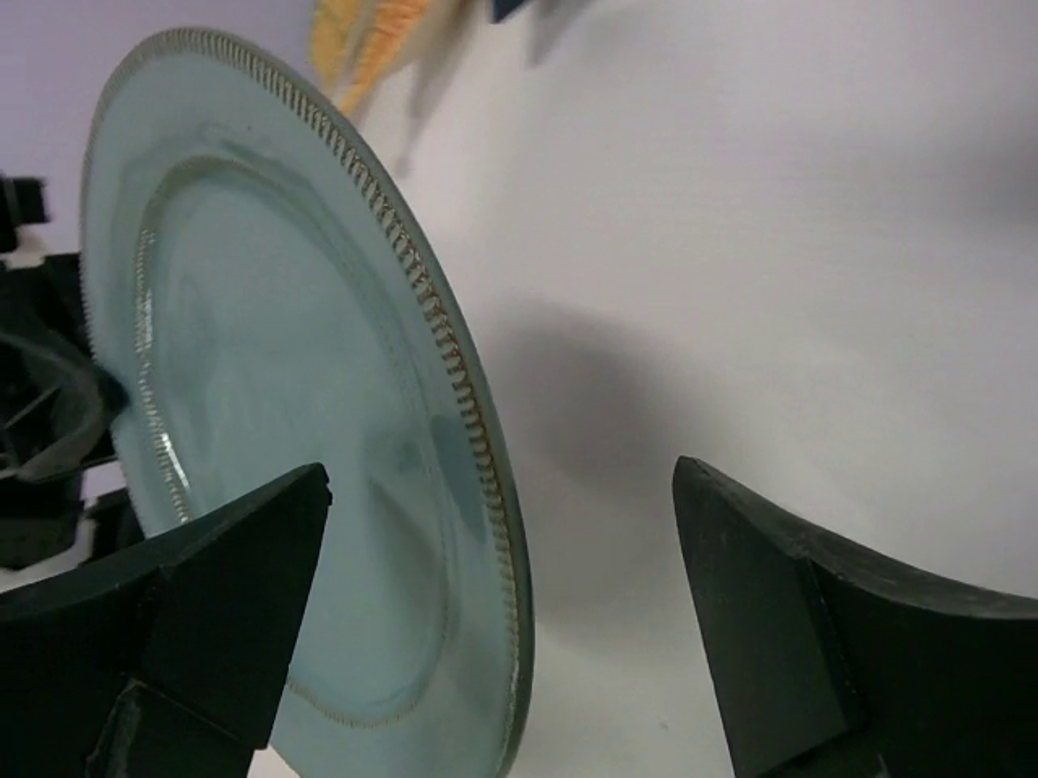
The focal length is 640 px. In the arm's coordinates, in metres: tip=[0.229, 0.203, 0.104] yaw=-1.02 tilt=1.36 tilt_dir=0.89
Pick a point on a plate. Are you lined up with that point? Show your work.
Plate: pixel (276, 316)
Spot straight below the gripper: (737, 500)
Error right in the picture ≈ -0.035 m
Error up in the picture ≈ 0.043 m
Picture right, in the arm's axes = (cos(yaw), sin(yaw)) = (cos(-1.02), sin(-1.02)) = (0.523, -0.852)
Picture up, in the arm's axes = (-sin(yaw), cos(yaw)) = (0.852, 0.523)
Move = error right × picture right + error up × picture up = -0.035 × (0.523, -0.852) + 0.043 × (0.852, 0.523) = (0.018, 0.052) m
New position = tip + move = (0.229, 0.203) + (0.018, 0.052) = (0.247, 0.255) m
Length of the move = √(0.018² + 0.052²) = 0.055 m
Lined up (within 0.02 m)? 0.055 ≥ 0.02, so no
